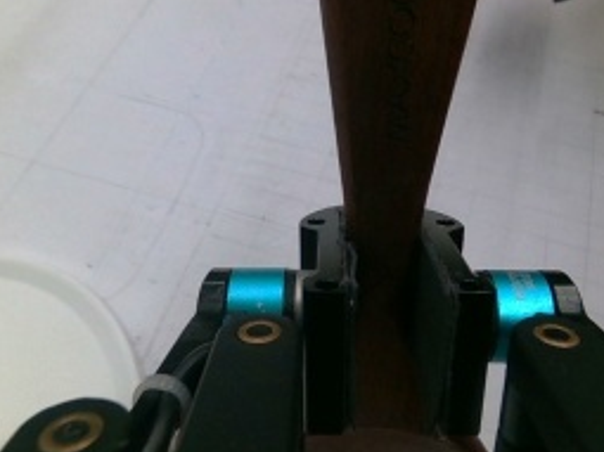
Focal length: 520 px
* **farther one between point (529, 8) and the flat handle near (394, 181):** point (529, 8)
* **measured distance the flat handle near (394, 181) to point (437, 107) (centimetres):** 1.4
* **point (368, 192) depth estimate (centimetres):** 8.6
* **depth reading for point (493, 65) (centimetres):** 37.8
